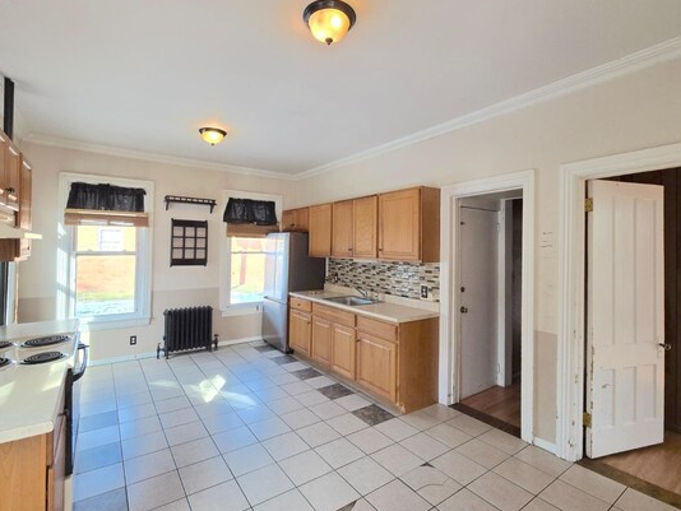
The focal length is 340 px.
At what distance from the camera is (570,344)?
8.23 ft

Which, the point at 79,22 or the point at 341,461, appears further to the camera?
the point at 341,461

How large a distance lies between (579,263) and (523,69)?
55.0 inches

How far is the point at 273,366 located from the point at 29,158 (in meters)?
3.65

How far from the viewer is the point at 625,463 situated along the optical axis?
8.28 feet

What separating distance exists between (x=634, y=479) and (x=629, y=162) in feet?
6.77

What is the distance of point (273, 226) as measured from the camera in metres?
5.44

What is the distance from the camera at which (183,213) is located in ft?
15.4

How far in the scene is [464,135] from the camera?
319 centimetres

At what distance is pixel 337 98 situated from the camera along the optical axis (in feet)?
9.15

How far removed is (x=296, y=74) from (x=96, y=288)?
3.70 meters

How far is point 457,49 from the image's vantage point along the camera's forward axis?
210 centimetres

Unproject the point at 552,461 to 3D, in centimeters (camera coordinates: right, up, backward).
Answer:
(149, -145, -250)

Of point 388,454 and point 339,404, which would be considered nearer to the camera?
point 388,454

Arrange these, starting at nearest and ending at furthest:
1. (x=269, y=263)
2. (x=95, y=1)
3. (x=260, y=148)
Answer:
1. (x=95, y=1)
2. (x=260, y=148)
3. (x=269, y=263)

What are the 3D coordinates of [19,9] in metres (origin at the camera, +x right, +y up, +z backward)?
(-1.70, 1.30, -1.73)

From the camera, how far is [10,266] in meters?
2.91

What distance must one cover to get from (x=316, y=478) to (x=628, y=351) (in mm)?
2428

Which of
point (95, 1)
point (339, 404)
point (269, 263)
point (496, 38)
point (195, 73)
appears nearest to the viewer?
point (95, 1)

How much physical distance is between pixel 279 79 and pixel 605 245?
8.72 feet

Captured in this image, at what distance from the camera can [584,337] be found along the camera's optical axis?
255 cm

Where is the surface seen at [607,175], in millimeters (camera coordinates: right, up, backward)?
(1767, 536, -2337)
